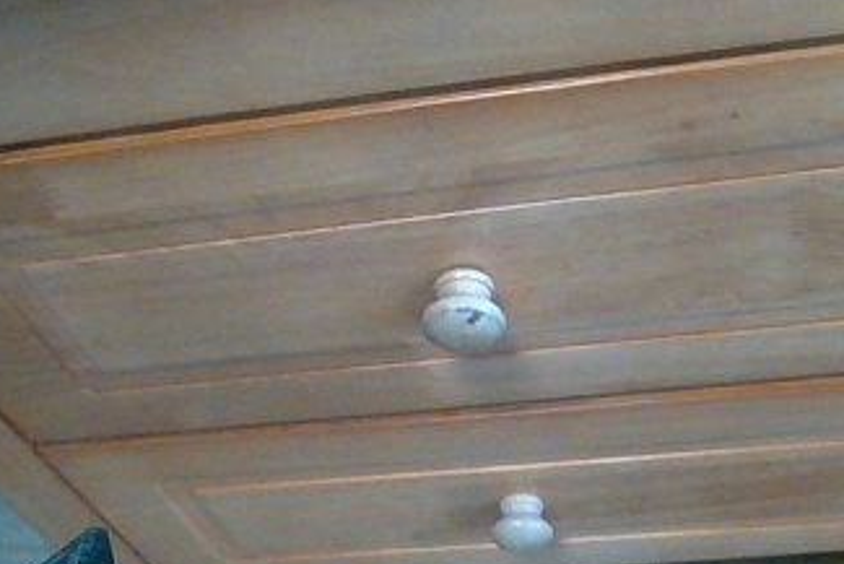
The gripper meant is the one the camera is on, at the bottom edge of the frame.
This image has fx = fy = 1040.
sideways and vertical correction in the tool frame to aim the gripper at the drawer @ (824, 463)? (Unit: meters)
0.143 m right, 0.180 m down
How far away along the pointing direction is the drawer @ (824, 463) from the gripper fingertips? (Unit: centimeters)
Approximately 24.5 cm
